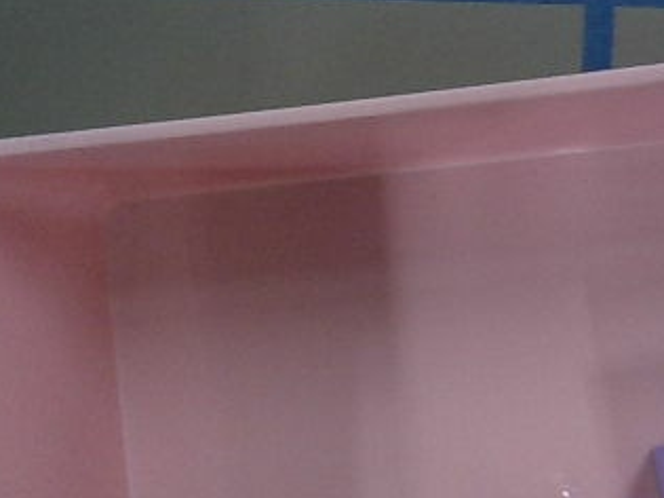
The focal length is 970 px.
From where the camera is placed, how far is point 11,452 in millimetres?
295

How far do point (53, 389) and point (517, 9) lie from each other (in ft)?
0.652

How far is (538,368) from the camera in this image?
32.7 centimetres

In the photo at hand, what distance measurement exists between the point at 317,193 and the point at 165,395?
0.091 metres

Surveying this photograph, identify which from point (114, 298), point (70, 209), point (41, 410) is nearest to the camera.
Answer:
point (41, 410)

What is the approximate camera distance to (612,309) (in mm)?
322

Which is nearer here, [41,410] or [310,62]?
[41,410]

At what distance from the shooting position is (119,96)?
1.170ft

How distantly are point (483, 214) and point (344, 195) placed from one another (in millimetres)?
49

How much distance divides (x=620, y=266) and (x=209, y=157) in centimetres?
14.1

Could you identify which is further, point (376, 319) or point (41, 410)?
point (376, 319)

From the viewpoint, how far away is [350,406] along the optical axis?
34.0 cm

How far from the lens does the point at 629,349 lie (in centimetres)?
32.2

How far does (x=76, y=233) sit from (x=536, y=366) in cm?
16.4

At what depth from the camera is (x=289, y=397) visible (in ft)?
1.129

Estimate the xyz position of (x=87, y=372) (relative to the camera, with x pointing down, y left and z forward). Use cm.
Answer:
(4.2, 8.4, 34.0)

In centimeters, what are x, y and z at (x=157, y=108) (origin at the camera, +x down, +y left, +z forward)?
(-5.1, 6.3, 35.4)

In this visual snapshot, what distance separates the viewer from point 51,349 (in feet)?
1.052

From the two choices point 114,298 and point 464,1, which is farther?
point 114,298

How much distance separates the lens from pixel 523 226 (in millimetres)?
327

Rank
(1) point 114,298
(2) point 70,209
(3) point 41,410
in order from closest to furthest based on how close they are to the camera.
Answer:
(3) point 41,410, (2) point 70,209, (1) point 114,298

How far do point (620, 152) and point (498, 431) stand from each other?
103mm

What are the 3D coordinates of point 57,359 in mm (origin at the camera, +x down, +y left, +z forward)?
(36, 89, 324)
